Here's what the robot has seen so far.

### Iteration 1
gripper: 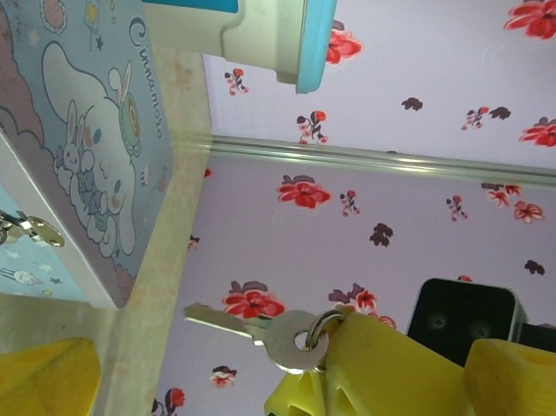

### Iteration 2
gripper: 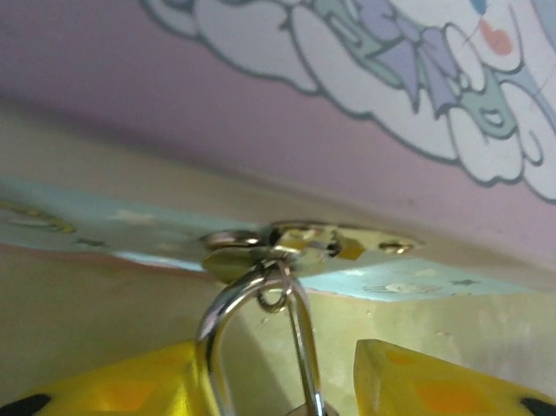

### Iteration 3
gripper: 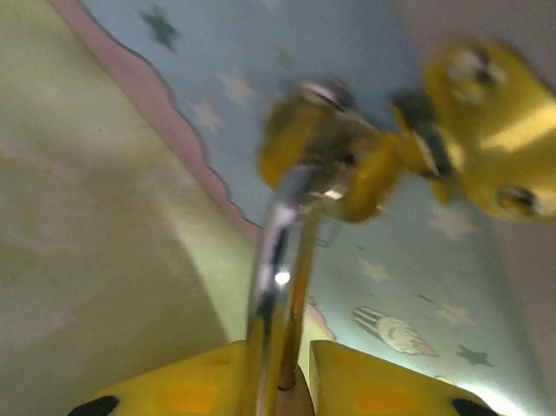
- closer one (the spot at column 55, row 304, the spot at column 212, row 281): The spot at column 55, row 304
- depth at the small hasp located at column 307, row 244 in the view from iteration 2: 2.1 inches
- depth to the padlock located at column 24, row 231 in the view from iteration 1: 6.3 inches
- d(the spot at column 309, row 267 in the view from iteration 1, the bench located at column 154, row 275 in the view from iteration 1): 13.7 inches
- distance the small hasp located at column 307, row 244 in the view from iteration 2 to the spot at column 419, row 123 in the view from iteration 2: 0.8 inches
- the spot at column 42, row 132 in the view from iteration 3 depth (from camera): 2.7 inches
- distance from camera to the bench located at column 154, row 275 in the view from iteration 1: 20.9 inches
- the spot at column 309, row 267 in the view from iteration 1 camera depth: 30.9 inches
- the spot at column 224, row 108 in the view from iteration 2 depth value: 1.3 inches
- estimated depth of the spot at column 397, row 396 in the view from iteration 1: 3.4 inches
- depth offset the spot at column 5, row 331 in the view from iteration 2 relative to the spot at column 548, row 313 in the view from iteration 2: -4.8 inches
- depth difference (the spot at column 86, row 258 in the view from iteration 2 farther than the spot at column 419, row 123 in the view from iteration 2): 1.7 inches
